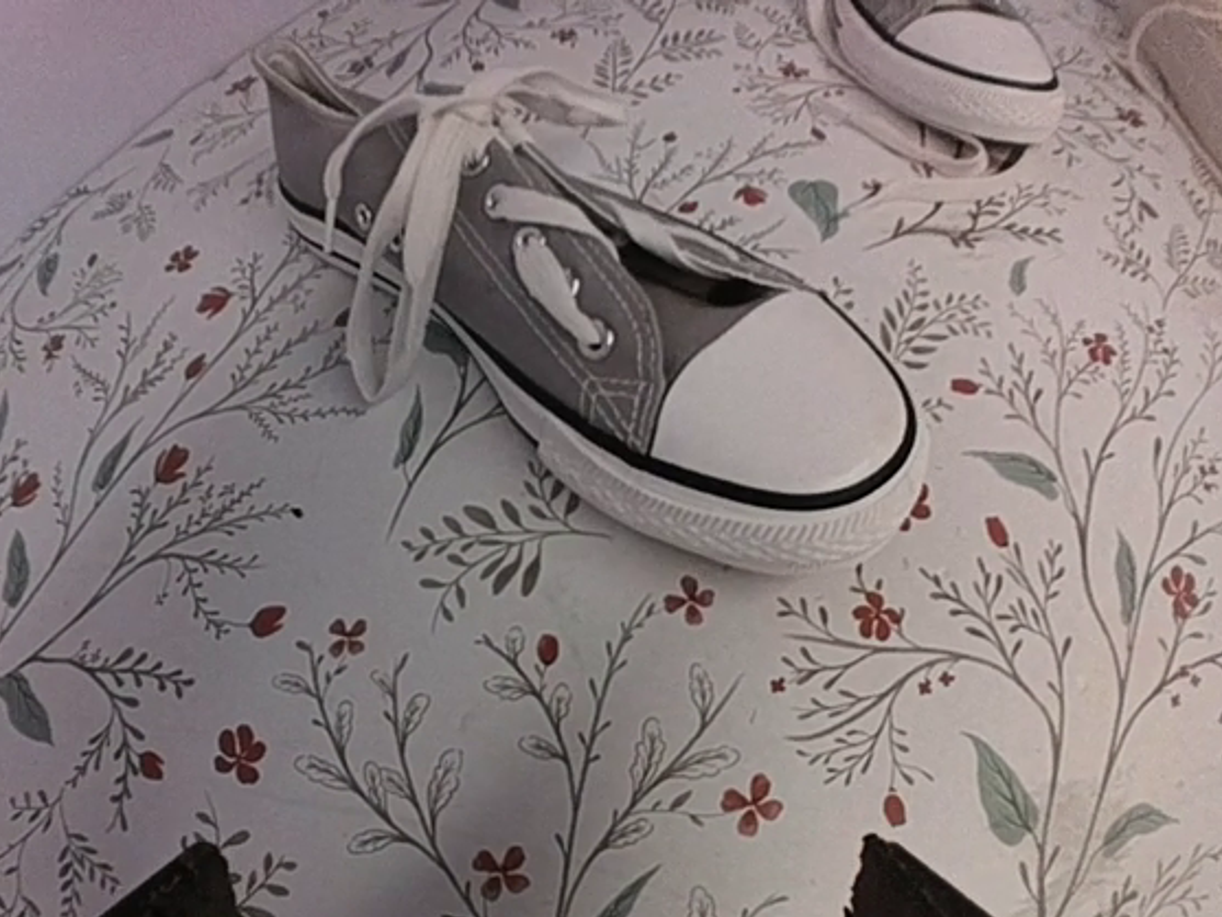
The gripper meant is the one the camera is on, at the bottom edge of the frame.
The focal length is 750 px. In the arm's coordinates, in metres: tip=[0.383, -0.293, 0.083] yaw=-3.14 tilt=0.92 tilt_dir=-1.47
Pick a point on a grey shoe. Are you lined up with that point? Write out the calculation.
Grey shoe: pixel (711, 404)
Spot straight below the gripper: (588, 882)
Offset right in the picture ~ 0.034 m
Offset up in the picture ~ 0.102 m
Picture right, in the arm's axes = (cos(yaw), sin(yaw)) = (cos(-3.14), sin(-3.14)) = (-1.000, -0.002)
Picture up, in the arm's axes = (-sin(yaw), cos(yaw)) = (0.002, -1.000)
Move = offset right * picture right + offset up * picture up = 0.034 * (-1.000, -0.002) + 0.102 * (0.002, -1.000) = (-0.034, -0.102) m
New position = tip + move = (0.383, -0.293) + (-0.034, -0.102) = (0.349, -0.395) m
Length of the move = sqrt((-0.034)**2 + (-0.102)**2) = 0.108 m
Lined up (within 0.02 m)? 0.108 >= 0.02, so no
